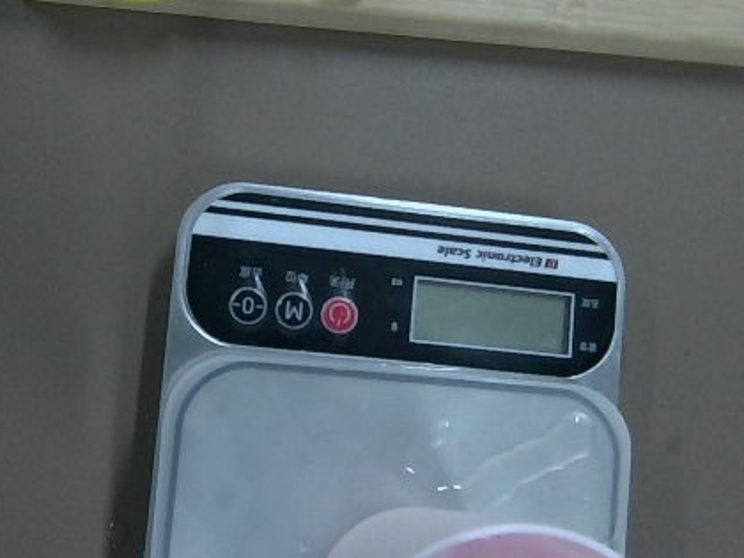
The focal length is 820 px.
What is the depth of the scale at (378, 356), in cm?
24.8
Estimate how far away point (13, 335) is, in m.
0.27
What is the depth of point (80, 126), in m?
0.27
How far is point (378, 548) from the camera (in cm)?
21.8
